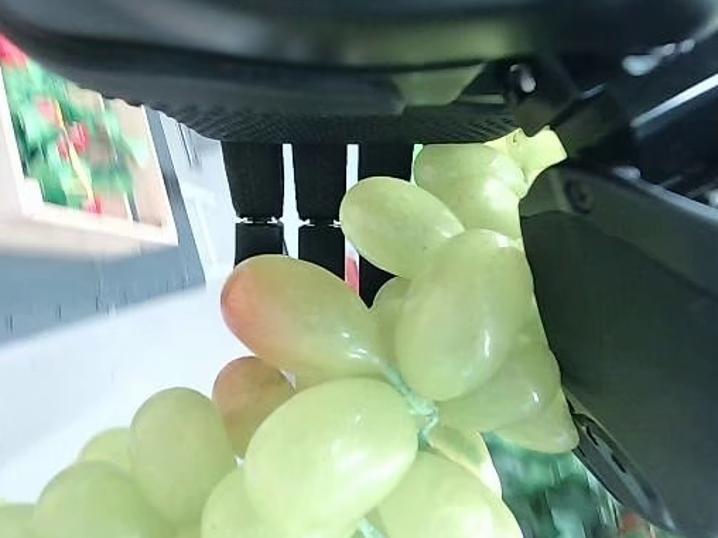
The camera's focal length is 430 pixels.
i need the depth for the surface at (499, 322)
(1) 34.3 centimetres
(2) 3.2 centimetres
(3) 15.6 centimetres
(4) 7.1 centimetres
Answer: (4)
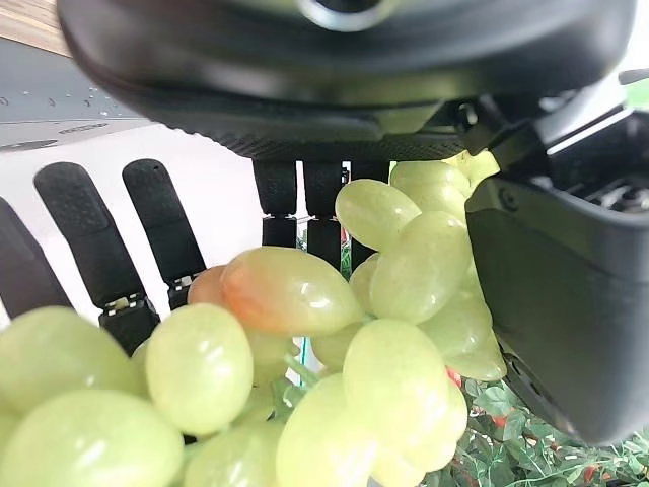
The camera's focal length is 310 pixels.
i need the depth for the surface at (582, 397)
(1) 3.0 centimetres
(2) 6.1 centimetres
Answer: (2)
